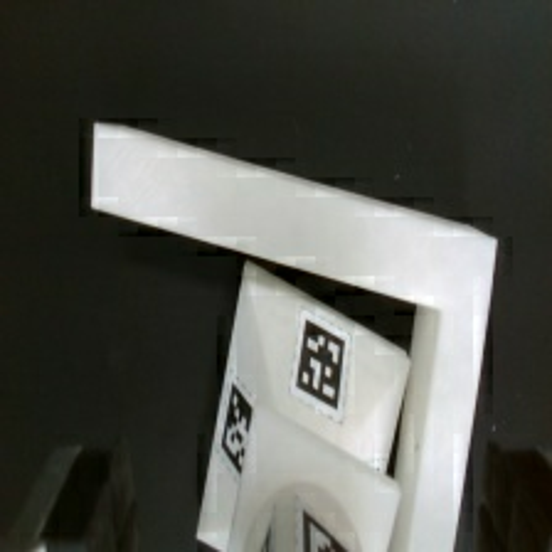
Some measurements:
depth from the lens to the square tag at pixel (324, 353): 18 centimeters
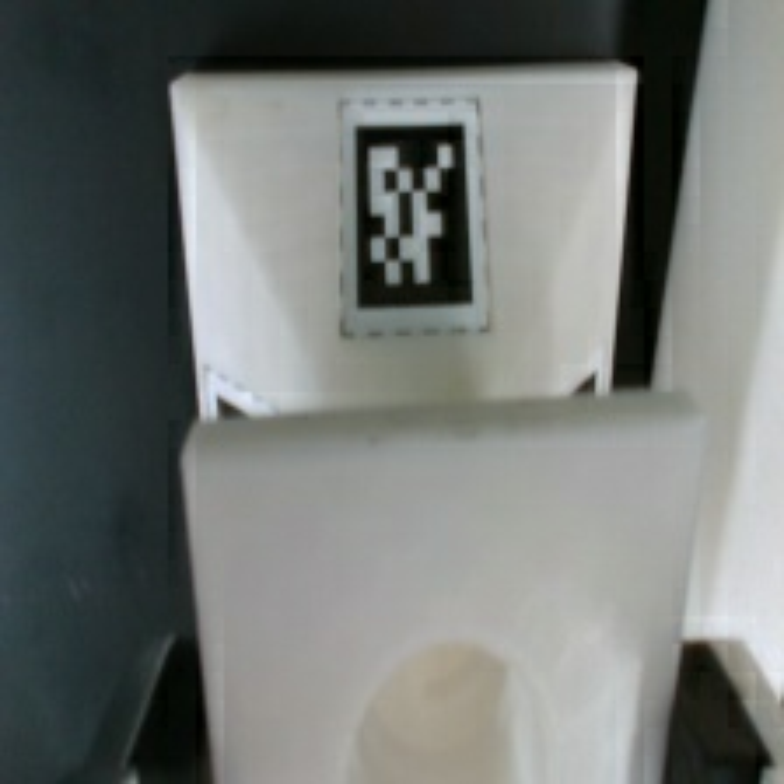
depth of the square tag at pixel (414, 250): 11 centimeters
